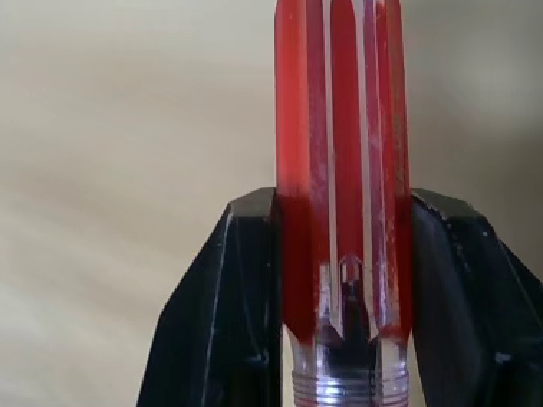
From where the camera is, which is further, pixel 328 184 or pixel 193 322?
pixel 328 184

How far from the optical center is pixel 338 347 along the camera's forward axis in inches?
3.52

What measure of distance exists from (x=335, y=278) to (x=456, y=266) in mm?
21

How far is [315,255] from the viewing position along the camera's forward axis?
0.298ft

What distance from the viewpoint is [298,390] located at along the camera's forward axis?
93 millimetres

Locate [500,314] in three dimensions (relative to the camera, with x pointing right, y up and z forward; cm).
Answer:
(2.7, -1.3, 6.8)

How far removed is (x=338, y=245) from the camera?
0.09 metres

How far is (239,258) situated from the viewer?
7.7 cm

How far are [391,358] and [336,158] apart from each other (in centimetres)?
3.2

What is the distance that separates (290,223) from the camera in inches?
3.69

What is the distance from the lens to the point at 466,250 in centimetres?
7.6

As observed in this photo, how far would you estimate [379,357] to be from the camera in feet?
0.29

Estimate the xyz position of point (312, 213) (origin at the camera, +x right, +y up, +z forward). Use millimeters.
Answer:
(7, -2, 91)

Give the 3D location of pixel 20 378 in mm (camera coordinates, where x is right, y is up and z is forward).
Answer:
(-72, -51, 171)

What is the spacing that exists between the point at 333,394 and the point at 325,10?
0.06m

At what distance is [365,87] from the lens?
9.2cm

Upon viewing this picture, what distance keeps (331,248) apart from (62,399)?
113mm

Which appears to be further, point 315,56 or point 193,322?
point 315,56
